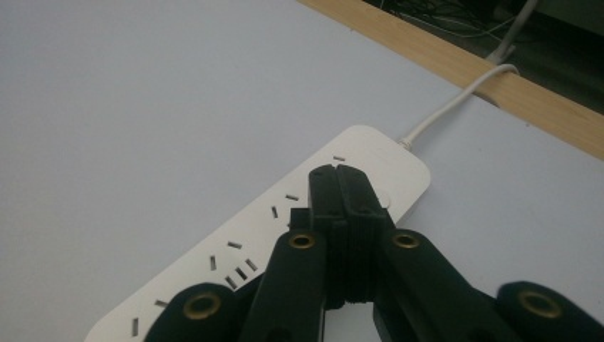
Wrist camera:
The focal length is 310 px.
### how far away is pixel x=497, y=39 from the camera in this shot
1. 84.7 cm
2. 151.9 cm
2.

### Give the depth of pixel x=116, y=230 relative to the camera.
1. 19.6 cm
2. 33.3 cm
1.

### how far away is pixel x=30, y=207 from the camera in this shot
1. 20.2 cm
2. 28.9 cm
1.

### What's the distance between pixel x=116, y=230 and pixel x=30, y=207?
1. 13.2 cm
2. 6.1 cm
2.

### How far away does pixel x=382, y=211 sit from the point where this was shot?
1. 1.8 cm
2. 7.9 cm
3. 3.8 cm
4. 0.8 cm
2.

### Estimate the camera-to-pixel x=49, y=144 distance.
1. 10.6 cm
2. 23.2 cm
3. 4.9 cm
2.

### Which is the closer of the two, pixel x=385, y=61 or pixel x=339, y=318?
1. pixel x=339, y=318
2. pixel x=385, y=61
1.

